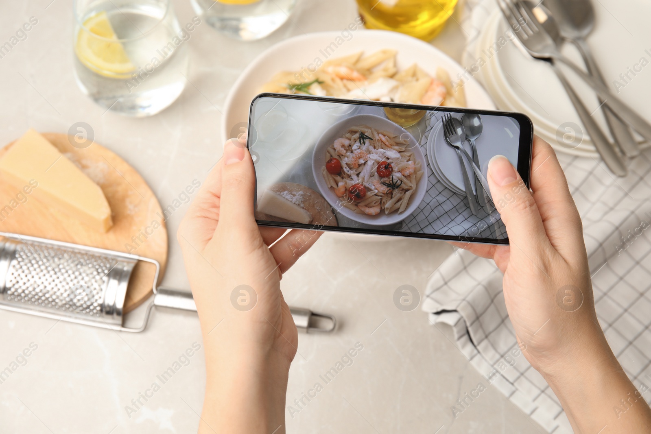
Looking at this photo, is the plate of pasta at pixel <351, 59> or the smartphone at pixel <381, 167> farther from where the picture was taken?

the plate of pasta

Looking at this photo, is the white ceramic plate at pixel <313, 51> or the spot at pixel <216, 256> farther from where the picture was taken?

the white ceramic plate at pixel <313, 51>

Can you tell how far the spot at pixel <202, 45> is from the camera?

Roughly 53.7 cm from the viewpoint.

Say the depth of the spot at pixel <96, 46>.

Depth: 45.7 cm.

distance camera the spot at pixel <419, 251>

About 49.0 cm.

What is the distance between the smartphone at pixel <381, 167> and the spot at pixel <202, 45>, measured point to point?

Close to 24.5 cm.

